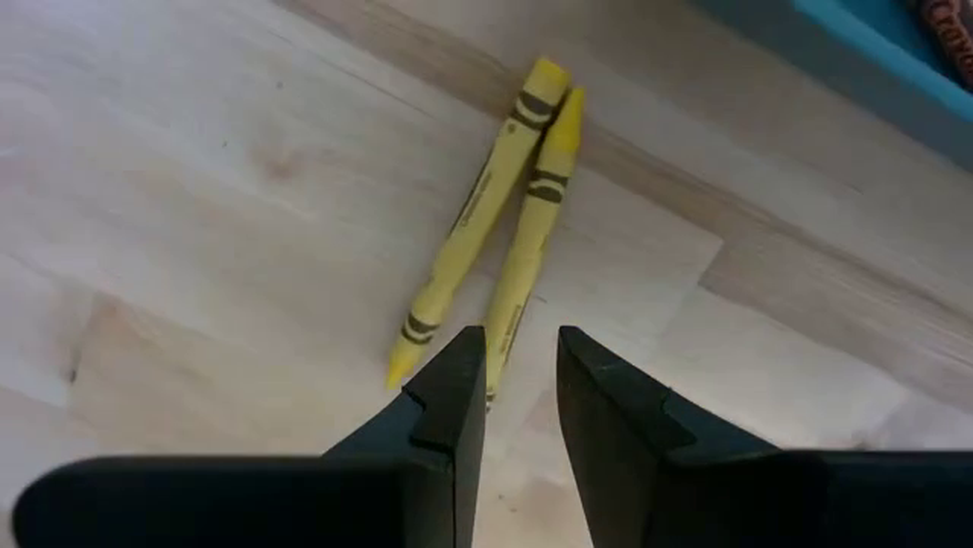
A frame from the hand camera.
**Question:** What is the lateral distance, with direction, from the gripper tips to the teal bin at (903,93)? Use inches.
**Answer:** 3.4 in to the right

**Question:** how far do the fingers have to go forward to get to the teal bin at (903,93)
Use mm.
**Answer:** 23 mm

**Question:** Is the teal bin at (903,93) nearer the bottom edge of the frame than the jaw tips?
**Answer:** no

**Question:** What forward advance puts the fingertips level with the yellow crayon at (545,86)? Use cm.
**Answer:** 2.5 cm

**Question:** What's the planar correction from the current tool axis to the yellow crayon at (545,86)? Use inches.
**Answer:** 0.2 in to the right, 2.2 in up

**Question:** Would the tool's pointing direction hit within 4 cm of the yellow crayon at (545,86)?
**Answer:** no

